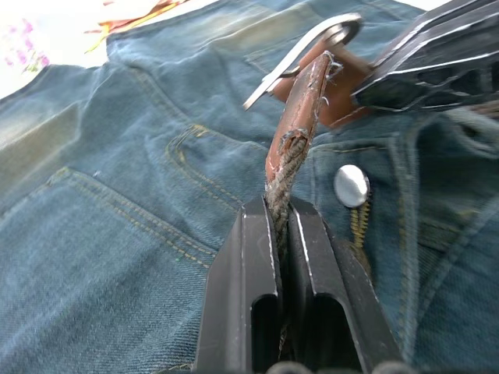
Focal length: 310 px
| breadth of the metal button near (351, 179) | 1.5 cm |
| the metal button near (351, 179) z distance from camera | 13.3 cm |
